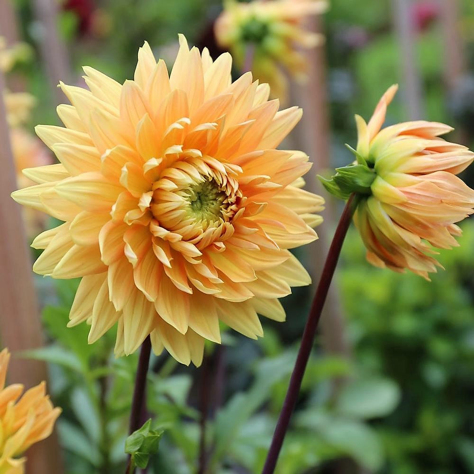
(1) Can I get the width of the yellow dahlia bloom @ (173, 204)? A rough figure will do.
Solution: 13 cm
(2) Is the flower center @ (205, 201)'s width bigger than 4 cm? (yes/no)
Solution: no
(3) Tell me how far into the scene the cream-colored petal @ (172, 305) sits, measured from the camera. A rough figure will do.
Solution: 38 cm
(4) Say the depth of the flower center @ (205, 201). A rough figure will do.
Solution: 39 cm
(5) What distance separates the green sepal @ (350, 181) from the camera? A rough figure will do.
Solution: 38 cm
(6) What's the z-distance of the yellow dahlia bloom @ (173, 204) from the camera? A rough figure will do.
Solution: 38 cm
